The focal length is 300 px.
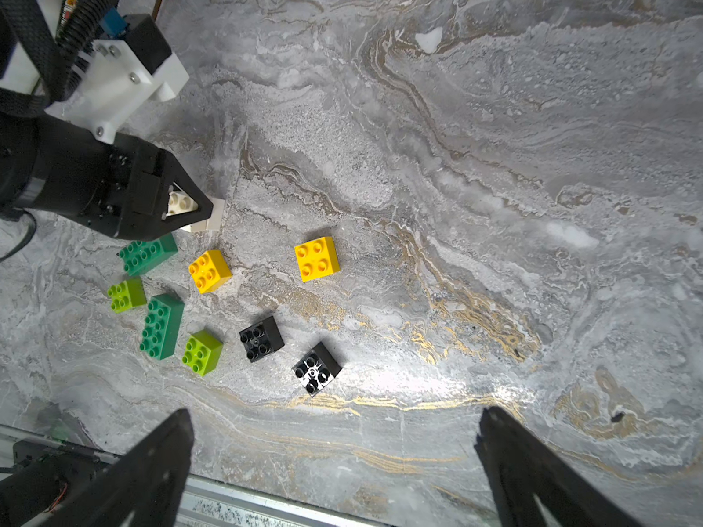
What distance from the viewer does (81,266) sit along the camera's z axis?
15.29 inches

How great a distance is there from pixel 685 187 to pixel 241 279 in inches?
14.25

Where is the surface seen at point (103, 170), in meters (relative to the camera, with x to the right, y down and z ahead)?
(-0.178, -0.062, 0.204)

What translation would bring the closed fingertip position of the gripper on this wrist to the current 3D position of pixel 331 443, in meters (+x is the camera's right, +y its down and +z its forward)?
(-0.017, 0.116, 0.197)

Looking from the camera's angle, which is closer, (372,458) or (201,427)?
(372,458)

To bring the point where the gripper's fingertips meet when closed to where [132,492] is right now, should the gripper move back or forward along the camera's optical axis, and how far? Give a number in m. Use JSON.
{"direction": "back", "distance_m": 0.028}

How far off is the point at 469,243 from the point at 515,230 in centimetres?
3.4

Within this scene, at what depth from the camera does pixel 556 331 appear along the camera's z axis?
0.752ft

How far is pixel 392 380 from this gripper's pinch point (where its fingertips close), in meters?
0.185

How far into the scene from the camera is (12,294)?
44.1cm

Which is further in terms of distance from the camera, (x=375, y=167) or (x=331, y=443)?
(x=331, y=443)

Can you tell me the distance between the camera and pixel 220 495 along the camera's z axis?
13.37 inches

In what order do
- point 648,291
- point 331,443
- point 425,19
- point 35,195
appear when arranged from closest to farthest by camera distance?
point 35,195, point 648,291, point 425,19, point 331,443

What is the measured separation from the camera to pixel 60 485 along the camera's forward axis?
1.338ft

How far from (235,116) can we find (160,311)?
0.710ft

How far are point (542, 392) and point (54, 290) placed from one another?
0.603m

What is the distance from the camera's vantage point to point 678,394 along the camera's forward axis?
0.210 meters

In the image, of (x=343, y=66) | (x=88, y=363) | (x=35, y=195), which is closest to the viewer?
(x=35, y=195)

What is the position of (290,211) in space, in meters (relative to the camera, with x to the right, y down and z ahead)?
(-0.062, -0.048, 0.290)

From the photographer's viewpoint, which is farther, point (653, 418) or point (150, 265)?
point (150, 265)

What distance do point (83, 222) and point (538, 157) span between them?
34.1cm

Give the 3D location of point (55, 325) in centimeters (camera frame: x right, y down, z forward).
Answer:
(-42.9, 8.3, 41.2)

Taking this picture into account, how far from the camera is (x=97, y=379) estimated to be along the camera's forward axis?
1.285 feet

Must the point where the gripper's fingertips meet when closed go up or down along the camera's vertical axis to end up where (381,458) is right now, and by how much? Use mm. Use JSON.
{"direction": "down", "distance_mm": 120}

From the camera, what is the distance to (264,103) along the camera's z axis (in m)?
0.291

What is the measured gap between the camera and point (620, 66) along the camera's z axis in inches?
8.14

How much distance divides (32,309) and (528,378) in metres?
0.647
